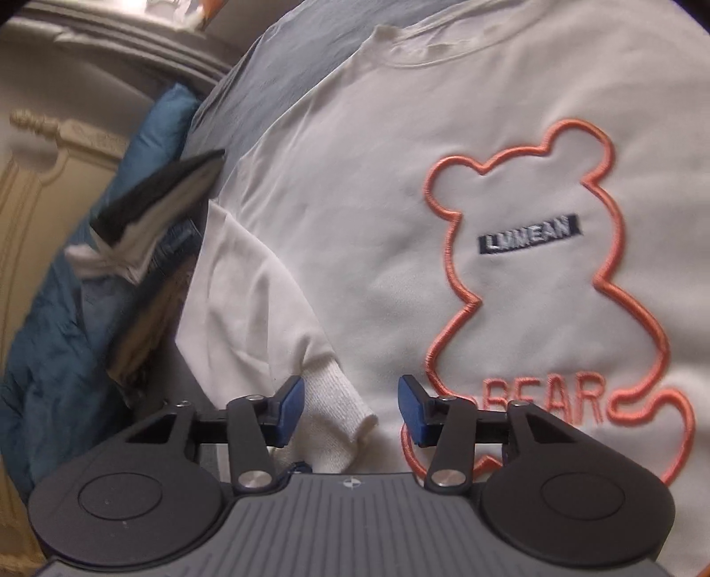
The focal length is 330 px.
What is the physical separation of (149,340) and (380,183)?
1.316 feet

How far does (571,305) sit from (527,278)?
2.3 cm

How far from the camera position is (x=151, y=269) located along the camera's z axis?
387 millimetres

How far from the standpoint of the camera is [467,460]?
0.063 meters

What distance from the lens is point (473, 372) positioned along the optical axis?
0.439 ft

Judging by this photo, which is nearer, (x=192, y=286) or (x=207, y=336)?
(x=207, y=336)

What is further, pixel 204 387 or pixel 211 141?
pixel 211 141

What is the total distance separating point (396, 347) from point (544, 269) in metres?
0.080

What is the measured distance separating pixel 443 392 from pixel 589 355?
0.066 meters

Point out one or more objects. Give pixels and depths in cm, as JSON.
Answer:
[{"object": "cuff", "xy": [337, 413], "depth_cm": 16.6}]

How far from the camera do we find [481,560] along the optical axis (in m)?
0.036

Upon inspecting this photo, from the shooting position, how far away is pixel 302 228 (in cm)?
23.9

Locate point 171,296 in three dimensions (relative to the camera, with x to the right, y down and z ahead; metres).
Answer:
(-0.252, -0.012, 0.416)

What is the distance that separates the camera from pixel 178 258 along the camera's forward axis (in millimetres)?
408

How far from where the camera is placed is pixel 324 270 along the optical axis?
0.212 metres

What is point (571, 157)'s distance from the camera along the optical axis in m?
0.116

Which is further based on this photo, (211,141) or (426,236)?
(211,141)

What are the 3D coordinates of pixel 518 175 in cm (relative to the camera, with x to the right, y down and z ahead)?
(7.9, -6.1, 13.5)
